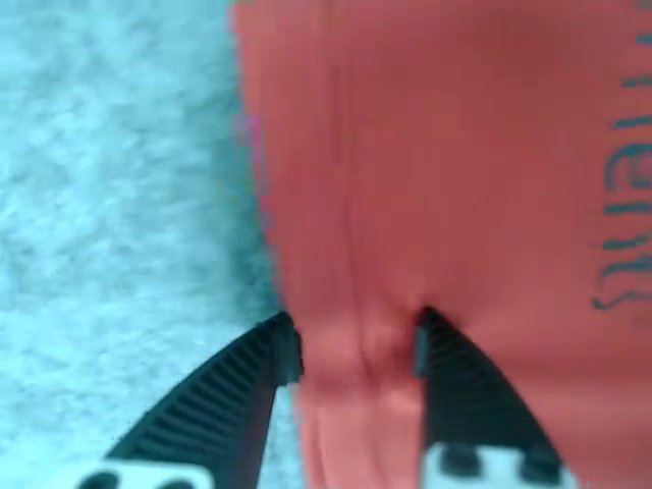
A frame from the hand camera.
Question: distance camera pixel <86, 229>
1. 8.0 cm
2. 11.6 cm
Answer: 2. 11.6 cm

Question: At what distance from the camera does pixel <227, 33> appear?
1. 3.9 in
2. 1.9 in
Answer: 1. 3.9 in

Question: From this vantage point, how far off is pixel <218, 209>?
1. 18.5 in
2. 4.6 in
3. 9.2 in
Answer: 2. 4.6 in

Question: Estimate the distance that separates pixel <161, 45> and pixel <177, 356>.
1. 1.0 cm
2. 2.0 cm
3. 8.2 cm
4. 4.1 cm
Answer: 3. 8.2 cm

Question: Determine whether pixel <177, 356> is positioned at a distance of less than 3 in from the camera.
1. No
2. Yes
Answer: 1. No

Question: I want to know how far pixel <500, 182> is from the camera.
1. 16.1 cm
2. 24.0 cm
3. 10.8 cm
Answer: 3. 10.8 cm

